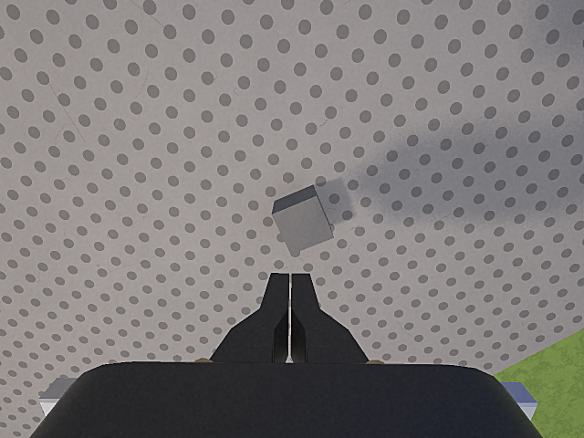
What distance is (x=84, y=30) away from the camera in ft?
0.53

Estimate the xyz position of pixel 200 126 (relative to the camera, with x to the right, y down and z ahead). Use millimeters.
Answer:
(-55, -55, 177)

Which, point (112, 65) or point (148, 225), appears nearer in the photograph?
point (112, 65)

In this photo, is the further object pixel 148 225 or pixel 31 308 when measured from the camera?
pixel 31 308

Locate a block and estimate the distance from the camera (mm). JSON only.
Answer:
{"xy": [301, 220], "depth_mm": 168}

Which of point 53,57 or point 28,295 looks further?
point 28,295

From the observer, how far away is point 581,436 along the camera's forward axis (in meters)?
1.54

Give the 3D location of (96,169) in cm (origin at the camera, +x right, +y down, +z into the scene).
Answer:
(-12.3, -3.1, 18.6)

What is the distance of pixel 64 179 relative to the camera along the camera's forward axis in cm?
18.8

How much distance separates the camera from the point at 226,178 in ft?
0.62

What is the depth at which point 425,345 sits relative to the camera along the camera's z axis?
23.2 centimetres

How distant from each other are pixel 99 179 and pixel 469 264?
0.831 ft

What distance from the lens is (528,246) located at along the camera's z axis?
0.667ft

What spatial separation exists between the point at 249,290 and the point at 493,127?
18.8cm

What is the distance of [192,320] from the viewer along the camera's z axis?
0.23 meters

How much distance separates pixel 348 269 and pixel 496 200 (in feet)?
0.35

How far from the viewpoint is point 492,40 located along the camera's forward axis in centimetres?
16.2

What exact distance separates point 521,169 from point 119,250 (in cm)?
26.8
